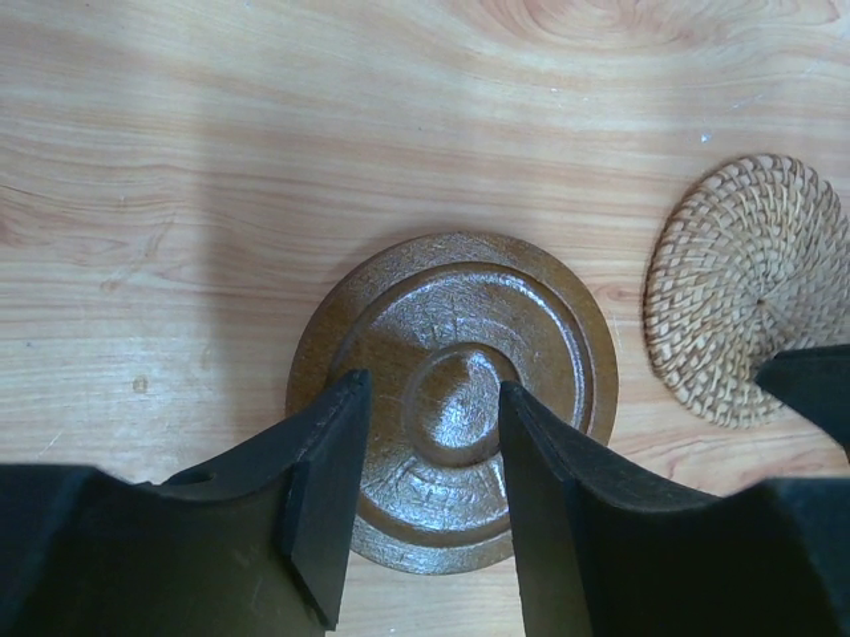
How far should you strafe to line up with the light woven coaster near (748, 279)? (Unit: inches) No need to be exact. right: 5 in
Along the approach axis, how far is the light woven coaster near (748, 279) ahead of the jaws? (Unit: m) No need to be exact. 0.06 m
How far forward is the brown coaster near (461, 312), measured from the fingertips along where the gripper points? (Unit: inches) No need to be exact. 1 in
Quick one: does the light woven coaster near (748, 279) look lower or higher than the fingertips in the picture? higher
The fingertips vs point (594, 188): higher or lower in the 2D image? lower
